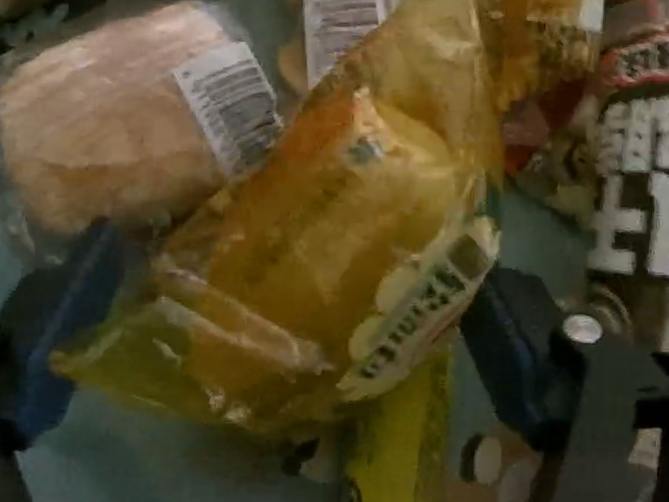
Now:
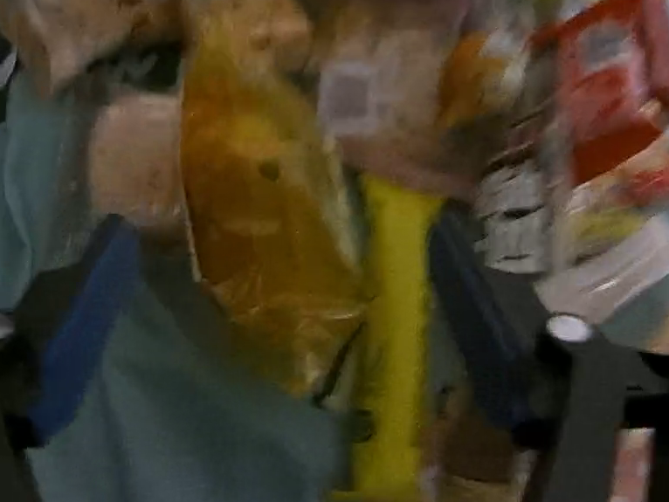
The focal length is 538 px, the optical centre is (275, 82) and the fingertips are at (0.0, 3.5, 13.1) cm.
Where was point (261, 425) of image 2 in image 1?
[222, 500]
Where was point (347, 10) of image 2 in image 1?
out of view
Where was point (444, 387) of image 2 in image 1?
[471, 438]
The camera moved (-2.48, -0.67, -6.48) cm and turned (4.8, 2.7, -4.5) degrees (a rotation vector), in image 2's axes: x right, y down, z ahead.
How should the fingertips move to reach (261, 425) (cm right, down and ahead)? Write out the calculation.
Match in image 1: (222, 500)
Lens distortion: too large to triangulate
Estimated depth ≈ 16.0 cm
Right of the camera ≈ -0.5 cm
Down from the camera ≈ 12.0 cm
Offset = (right, down, depth) - fingertips = (-0.5, 12.0, 16.0) - (0.0, 3.5, 13.1) = (-0.5, 8.5, 2.9) cm
Is that point where the fingertips would close? no
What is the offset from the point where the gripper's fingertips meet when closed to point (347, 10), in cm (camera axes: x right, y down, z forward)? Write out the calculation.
Match in image 1: out of view, so can't triangulate
Estimated depth ≈ 23.0 cm
Right of the camera = (x - centre x) * depth / focal length = (347 - 275) * 23.0 / 538 = 3.1 cm
Down from the camera = (y - centre y) * depth / focal length = (10 - 82) * 23.0 / 538 = -3.1 cm
Offset = (right, down, depth) - fingertips = (3.1, -3.1, 23.0) - (0.0, 3.5, 13.1) = (3.1, -6.6, 9.9) cm
Is that point where the fingertips would close? no
